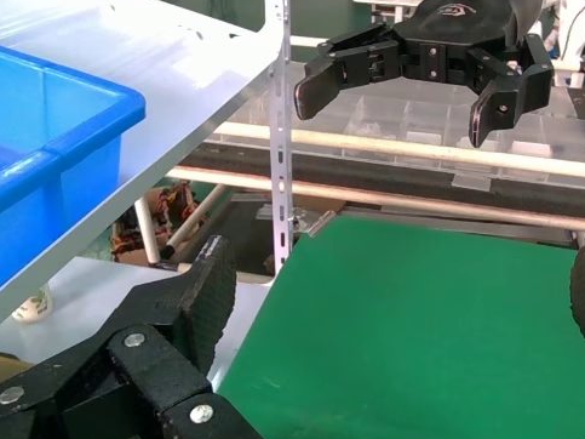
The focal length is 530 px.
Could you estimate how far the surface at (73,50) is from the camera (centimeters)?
about 59.0 centimeters
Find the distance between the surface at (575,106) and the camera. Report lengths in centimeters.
about 124.0 centimeters
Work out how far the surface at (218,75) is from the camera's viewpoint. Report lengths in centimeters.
about 56.7 centimeters
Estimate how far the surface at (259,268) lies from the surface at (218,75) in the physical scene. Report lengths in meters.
about 0.910 meters
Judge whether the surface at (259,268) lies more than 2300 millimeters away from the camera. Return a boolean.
false
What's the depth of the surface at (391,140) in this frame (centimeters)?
about 96.5 centimeters
